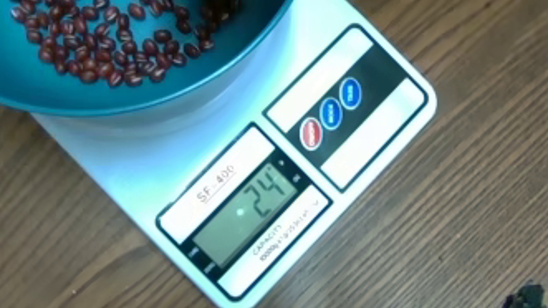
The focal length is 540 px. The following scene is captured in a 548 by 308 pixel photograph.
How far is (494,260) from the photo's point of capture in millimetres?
281

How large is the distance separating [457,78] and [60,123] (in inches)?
8.21

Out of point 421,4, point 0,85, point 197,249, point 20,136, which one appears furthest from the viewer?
point 421,4

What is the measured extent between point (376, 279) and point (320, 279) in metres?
0.03

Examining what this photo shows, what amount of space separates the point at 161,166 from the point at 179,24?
6.7cm

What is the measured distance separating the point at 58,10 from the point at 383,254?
19.7cm

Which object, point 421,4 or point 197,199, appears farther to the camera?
point 421,4

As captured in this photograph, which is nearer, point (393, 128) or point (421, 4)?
point (393, 128)

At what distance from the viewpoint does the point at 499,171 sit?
0.29 meters

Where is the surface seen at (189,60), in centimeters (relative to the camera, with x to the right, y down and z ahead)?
(-3.9, -4.3, 24.5)

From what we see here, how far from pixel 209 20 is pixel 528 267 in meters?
0.20

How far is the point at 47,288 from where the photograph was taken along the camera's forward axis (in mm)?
262

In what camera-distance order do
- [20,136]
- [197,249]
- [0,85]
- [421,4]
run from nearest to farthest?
[0,85]
[197,249]
[20,136]
[421,4]

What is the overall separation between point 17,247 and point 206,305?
0.327 feet

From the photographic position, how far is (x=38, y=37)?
0.24m

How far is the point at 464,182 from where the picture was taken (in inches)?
11.29

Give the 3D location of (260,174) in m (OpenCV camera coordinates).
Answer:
(-0.007, 0.010, 0.260)

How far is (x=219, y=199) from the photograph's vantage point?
25.6 cm

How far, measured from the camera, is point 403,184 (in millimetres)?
284

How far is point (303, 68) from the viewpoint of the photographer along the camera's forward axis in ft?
0.88

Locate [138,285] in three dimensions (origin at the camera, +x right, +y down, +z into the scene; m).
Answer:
(-0.068, 0.066, 0.266)

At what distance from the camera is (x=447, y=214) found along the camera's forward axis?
283 mm

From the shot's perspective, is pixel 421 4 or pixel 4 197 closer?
pixel 4 197
